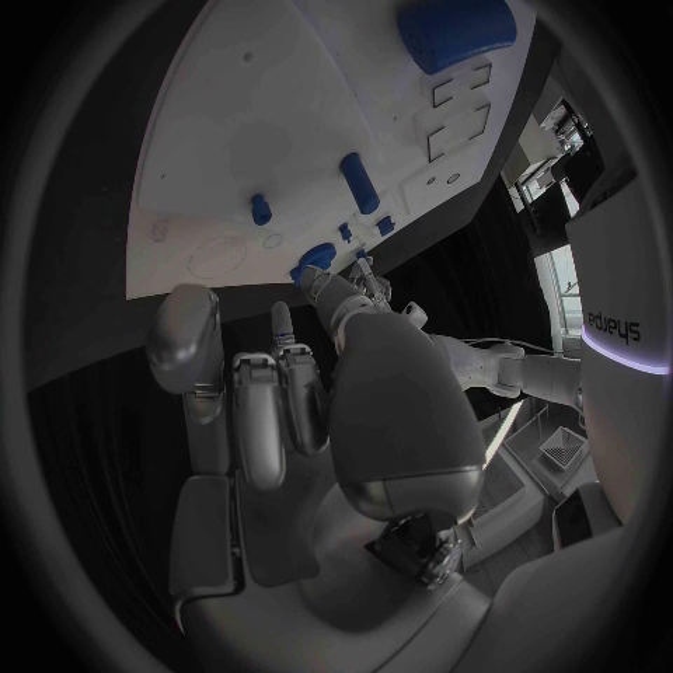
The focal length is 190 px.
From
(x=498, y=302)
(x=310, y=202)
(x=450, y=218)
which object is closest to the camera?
(x=310, y=202)

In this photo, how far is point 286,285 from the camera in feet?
1.128

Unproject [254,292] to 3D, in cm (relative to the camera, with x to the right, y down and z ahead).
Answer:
(-12.9, -5.8, 29.7)

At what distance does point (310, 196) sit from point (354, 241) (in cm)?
17.1

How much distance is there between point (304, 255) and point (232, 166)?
180 mm

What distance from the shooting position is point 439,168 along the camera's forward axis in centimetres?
17.5

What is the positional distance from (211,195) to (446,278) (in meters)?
1.447

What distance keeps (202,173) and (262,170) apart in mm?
36

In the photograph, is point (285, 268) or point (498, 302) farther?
point (498, 302)

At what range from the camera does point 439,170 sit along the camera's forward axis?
0.580 ft

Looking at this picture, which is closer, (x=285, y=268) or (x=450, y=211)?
(x=285, y=268)

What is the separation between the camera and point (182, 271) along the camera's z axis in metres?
0.146

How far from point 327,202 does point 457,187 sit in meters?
0.259

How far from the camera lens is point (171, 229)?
3.94 inches

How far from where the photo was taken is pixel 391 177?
175 millimetres

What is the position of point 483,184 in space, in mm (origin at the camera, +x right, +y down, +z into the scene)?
(317, -254, 270)

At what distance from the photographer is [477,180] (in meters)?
0.242

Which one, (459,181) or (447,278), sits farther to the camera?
(447,278)

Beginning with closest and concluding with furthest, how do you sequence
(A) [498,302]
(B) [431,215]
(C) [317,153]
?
(C) [317,153], (B) [431,215], (A) [498,302]

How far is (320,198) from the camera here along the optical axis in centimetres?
14.7

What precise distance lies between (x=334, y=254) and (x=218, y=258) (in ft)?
0.558

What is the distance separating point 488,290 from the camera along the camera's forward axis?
1.041 meters

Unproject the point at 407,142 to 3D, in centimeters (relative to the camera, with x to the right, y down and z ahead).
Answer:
(7.1, -14.5, 13.2)
